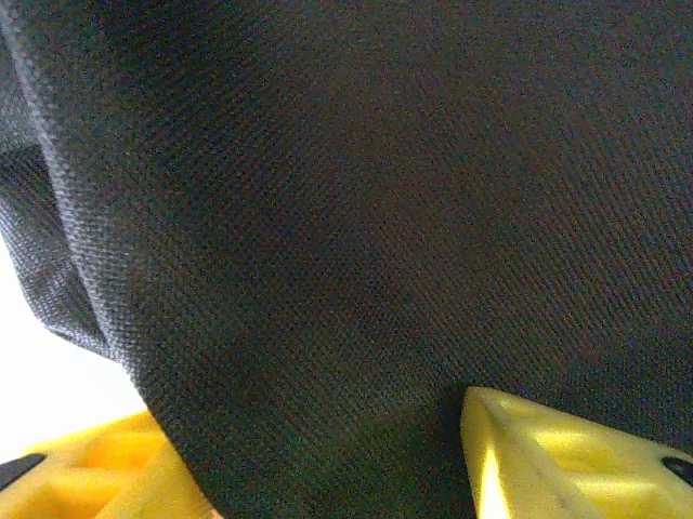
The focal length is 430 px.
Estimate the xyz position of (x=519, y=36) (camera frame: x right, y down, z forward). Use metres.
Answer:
(0.038, -0.048, 0.092)

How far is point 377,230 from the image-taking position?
0.299ft

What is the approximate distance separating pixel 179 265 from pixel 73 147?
0.024m

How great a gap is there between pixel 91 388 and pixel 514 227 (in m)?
0.128

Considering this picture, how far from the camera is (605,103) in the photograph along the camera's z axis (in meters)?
0.095

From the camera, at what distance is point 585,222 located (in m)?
0.098

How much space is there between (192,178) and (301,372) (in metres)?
0.041

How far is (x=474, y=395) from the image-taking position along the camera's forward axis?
0.288 feet

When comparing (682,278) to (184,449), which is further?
(682,278)

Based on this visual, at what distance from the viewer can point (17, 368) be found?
0.125 meters

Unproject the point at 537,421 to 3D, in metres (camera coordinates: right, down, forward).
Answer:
(0.035, 0.029, 0.076)

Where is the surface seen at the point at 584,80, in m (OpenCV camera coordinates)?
(0.054, -0.040, 0.094)

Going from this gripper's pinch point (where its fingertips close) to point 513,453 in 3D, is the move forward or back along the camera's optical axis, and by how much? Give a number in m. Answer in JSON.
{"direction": "back", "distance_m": 0.026}

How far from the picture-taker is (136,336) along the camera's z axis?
7.1 centimetres

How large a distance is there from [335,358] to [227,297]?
2.5 cm

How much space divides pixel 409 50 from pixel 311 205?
0.128 ft

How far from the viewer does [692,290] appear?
0.102 meters

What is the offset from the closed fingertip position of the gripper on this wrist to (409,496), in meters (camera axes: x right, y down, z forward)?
(0.014, 0.022, 0.005)

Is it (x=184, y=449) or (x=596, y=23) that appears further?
(x=596, y=23)

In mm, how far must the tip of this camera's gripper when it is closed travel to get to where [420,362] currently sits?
19

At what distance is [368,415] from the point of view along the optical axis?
0.089 meters

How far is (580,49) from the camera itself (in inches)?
3.65

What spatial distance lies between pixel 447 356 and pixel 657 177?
0.064 metres

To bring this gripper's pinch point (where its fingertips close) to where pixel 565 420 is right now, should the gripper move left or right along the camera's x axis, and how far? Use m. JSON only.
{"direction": "right", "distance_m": 0.038}
